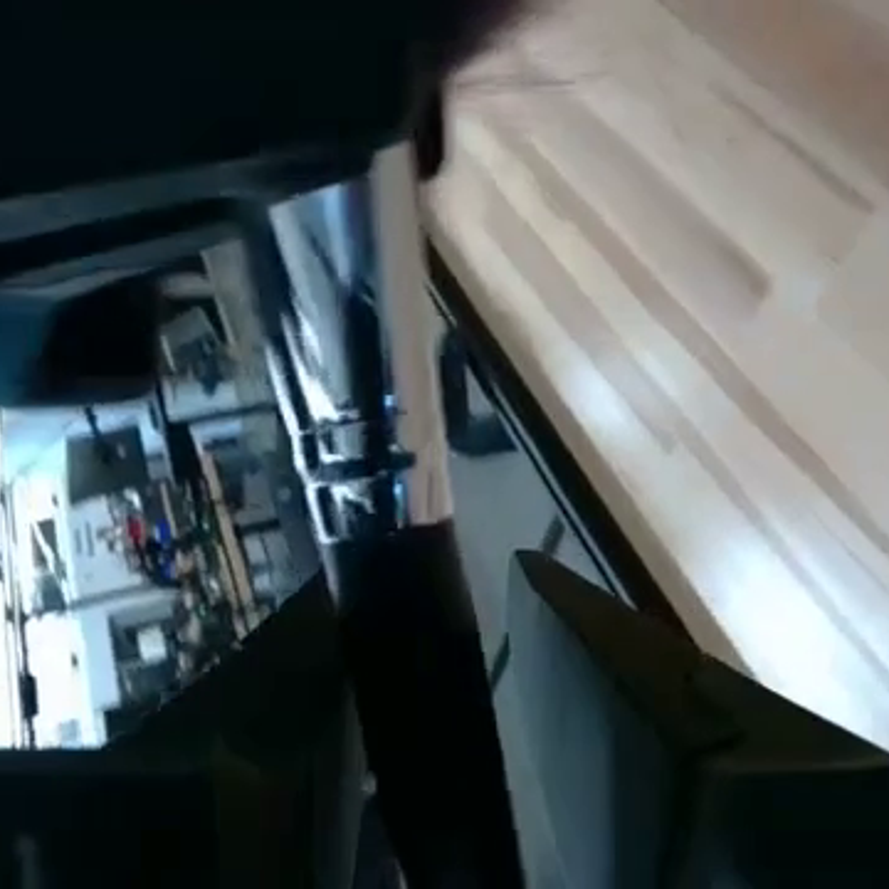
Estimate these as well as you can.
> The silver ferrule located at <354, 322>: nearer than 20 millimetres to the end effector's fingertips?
no
